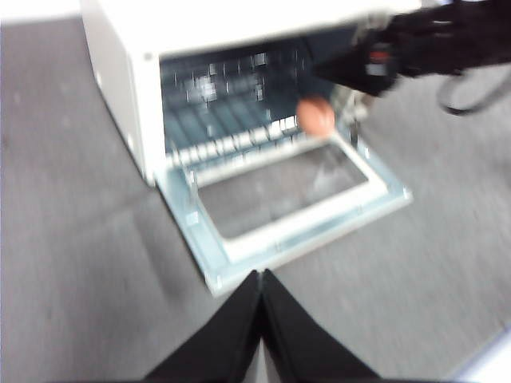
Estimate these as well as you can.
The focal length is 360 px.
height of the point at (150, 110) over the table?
0.138 metres

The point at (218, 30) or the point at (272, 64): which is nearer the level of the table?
the point at (272, 64)

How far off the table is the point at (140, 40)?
0.206 metres

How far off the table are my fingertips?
0.270 metres

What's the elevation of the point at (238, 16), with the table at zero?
0.206 metres

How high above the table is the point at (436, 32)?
0.233 metres

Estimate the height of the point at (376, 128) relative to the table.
0.000 metres

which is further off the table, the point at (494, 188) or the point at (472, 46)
the point at (472, 46)

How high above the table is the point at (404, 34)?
0.214 metres

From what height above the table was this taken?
0.384 metres

